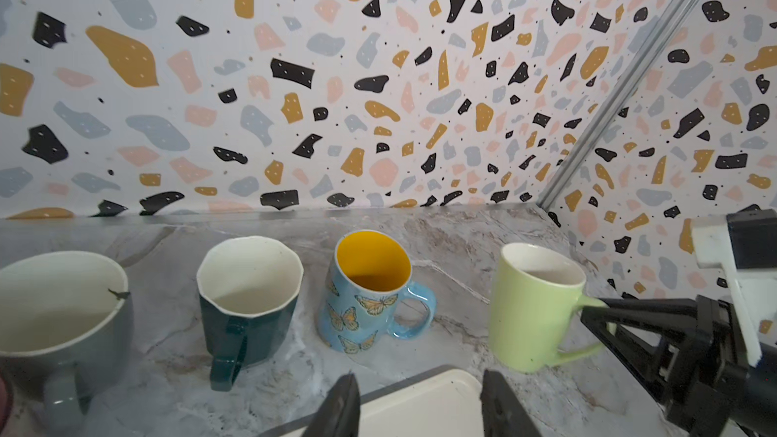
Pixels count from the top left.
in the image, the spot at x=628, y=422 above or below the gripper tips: below
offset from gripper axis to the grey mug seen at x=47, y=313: left by 28.4cm / down by 9.5cm
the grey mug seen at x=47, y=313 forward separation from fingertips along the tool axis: 13.5cm
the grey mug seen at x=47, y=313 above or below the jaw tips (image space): above
